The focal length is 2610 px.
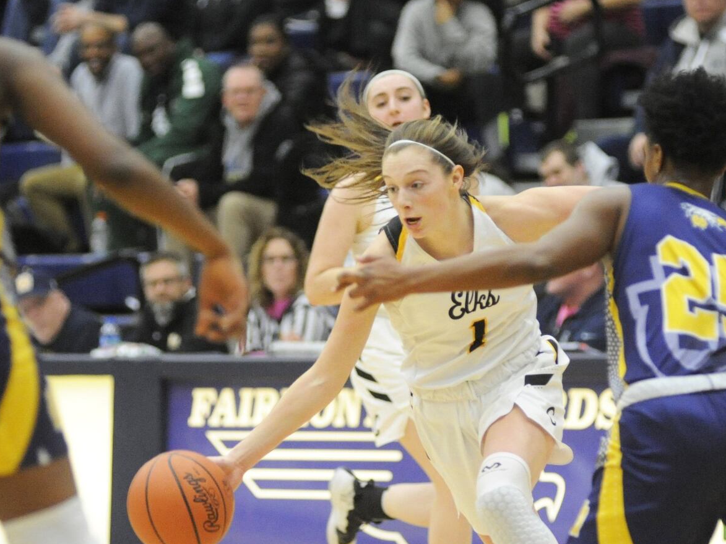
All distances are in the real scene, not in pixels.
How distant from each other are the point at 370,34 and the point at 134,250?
2.49m

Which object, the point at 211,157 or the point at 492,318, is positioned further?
the point at 211,157

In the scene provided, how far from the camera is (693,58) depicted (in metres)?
15.7

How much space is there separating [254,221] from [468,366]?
30.0 feet

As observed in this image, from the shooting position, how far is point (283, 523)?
41.5 ft

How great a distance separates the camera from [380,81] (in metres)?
10.1

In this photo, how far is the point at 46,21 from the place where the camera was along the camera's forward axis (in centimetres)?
2346

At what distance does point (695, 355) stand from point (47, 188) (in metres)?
14.4

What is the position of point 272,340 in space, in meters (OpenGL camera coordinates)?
(-0.51, -0.39, -14.62)

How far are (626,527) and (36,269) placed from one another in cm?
1435

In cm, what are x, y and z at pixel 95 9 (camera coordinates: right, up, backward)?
(-225, 221, -2201)

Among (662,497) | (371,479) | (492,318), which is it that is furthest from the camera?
(371,479)

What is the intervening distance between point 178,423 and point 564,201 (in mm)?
5182

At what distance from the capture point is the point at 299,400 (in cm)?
793

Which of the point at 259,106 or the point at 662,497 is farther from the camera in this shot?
the point at 259,106

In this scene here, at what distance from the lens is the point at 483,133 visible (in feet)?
56.5

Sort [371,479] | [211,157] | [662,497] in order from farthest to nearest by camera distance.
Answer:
1. [211,157]
2. [371,479]
3. [662,497]

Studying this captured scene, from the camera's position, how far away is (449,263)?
5.69m

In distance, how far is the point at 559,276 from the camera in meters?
5.88

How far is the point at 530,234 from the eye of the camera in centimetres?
834

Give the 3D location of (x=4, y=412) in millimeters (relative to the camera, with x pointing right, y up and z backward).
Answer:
(-687, -268, -5012)

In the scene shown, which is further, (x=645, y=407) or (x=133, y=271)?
(x=133, y=271)

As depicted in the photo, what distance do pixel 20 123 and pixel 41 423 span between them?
18362 mm
